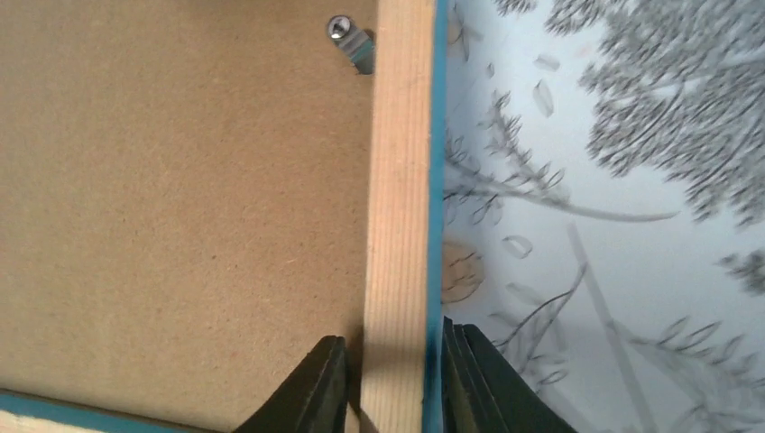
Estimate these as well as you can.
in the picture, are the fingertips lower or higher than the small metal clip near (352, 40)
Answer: lower
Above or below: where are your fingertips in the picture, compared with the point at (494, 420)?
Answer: above
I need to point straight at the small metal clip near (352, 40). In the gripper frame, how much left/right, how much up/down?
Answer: left: 1.1 cm, up: 7.1 cm
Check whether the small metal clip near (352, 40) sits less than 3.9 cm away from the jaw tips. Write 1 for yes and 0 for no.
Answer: 0
